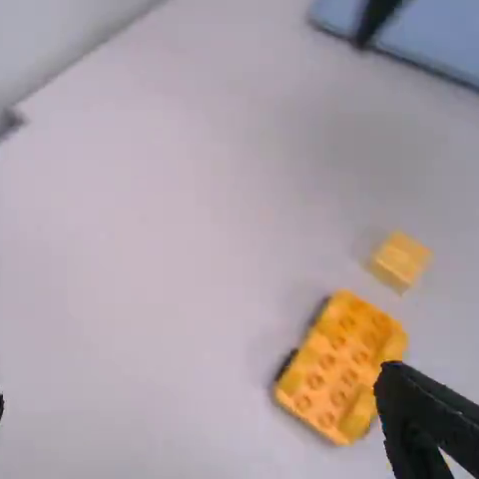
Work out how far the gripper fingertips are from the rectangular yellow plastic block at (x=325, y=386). 185 millimetres.
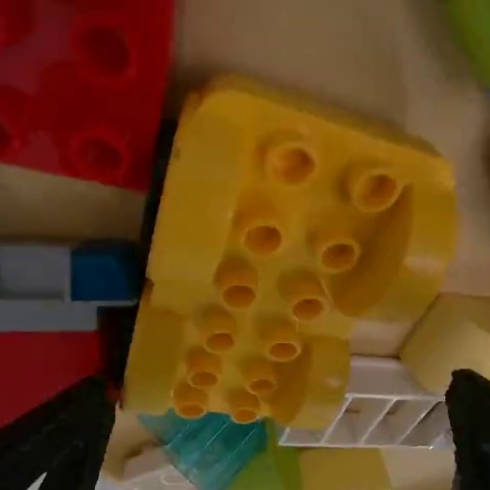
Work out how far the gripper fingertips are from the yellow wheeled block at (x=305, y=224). 42 millimetres.
